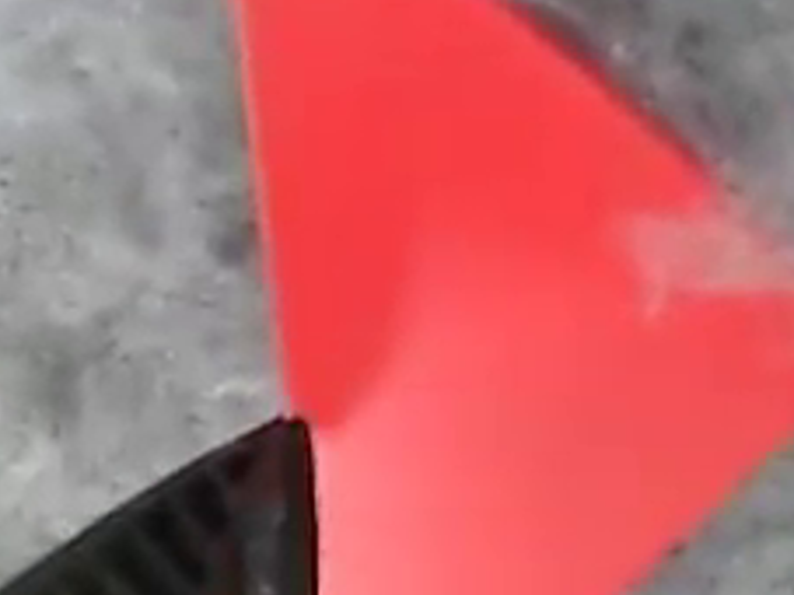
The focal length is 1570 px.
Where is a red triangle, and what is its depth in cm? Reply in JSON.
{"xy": [547, 348], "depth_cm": 13.5}
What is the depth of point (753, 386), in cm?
13.6
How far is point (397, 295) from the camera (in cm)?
13.2
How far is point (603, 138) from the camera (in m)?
0.129
